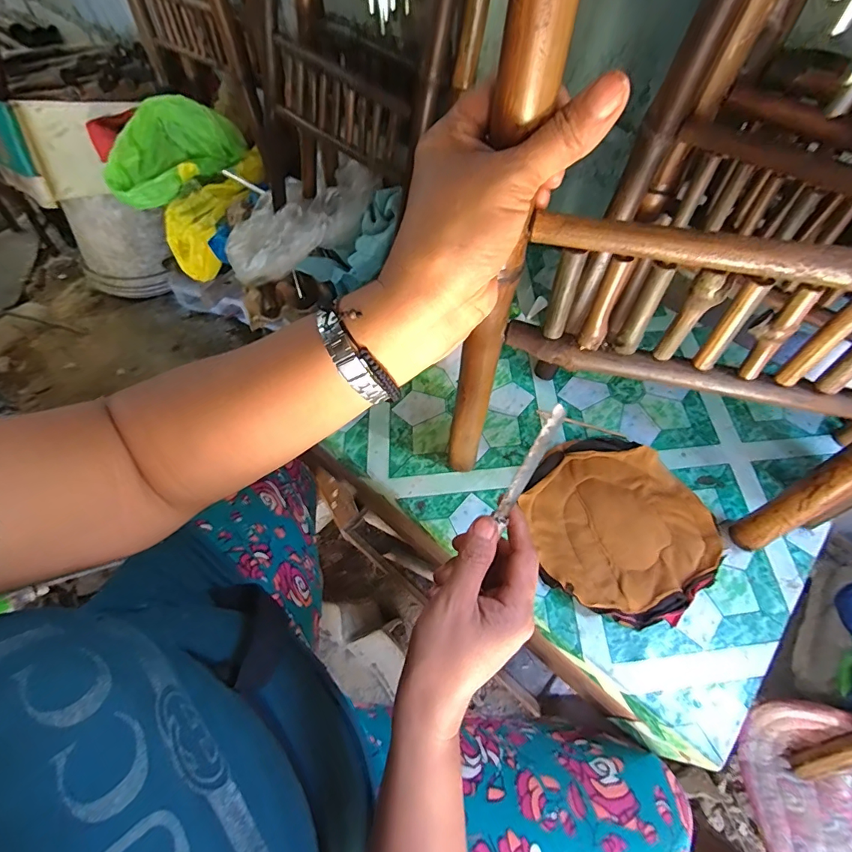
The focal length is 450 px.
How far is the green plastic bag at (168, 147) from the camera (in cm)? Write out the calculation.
Edges: (107, 187), (228, 119)
True size ≈ 26.4 cm
Size in pixels = sqrt((228 - 107)^2 + (187 - 119)^2) = 139 px
Depth = focal length * true size / size in pixels = 450 * 26.4 / 139 = 85.5 cm
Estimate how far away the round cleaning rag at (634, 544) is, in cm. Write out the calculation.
Edges: (531, 476), (710, 585)
True size ≈ 19.4 cm
Size in pixels = sqrt((710 - 531)^2 + (585 - 476)^2) = 210 px
Depth = focal length * true size / size in pixels = 450 * 19.4 / 210 = 41.6 cm
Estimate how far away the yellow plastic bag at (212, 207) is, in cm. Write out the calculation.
Edges: (255, 146), (191, 279)
True size ≈ 28.6 cm
Size in pixels = sqrt((255 - 191)^2 + (279 - 146)^2) = 148 px
Depth = focal length * true size / size in pixels = 450 * 28.6 / 148 = 87.0 cm
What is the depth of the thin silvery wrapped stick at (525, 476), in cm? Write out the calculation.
Edges: (561, 405), (497, 525)
True size ≈ 8.7 cm
Size in pixels = sqrt((561 - 497)^2 + (525 - 405)^2) = 136 px
Depth = focal length * true size / size in pixels = 450 * 8.7 / 136 = 28.8 cm
